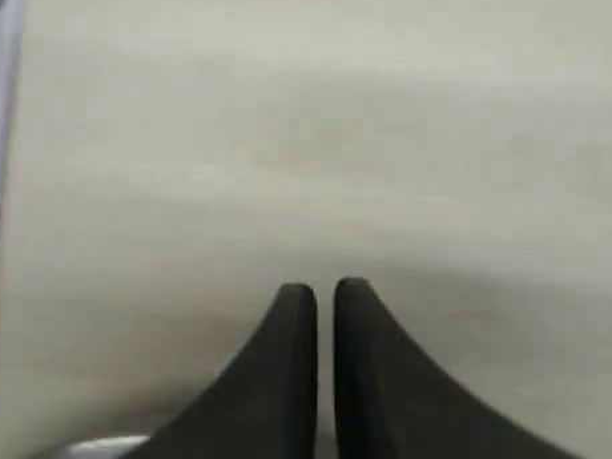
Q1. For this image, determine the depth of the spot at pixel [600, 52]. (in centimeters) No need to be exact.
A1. 19 cm.

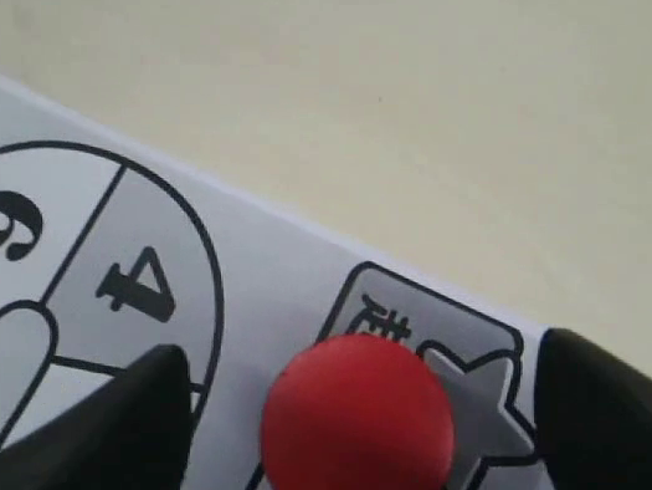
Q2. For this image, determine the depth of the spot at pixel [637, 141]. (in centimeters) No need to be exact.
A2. 17 cm.

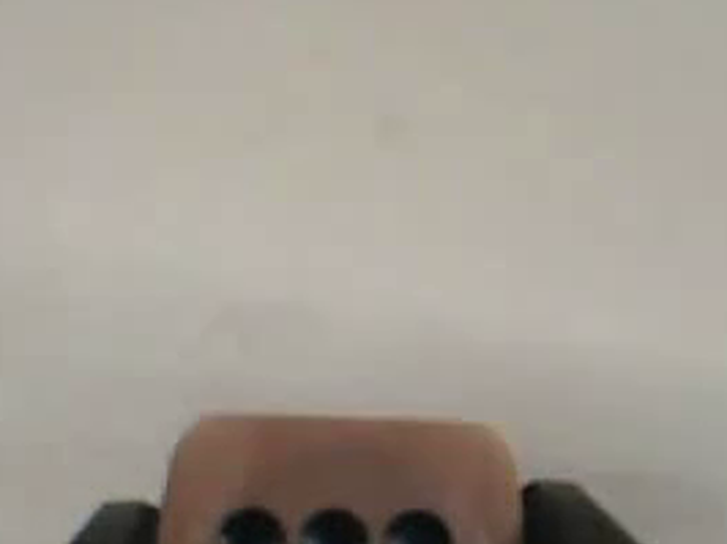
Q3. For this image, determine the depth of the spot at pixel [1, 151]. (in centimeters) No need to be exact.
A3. 20 cm.

